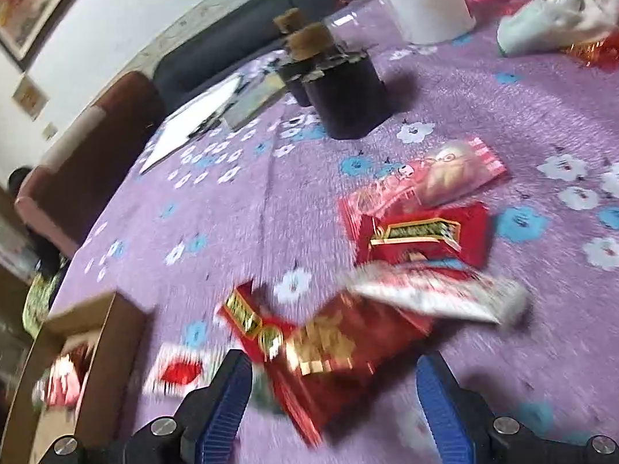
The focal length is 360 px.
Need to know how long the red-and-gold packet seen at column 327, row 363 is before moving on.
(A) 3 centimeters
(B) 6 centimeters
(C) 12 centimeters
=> (B) 6 centimeters
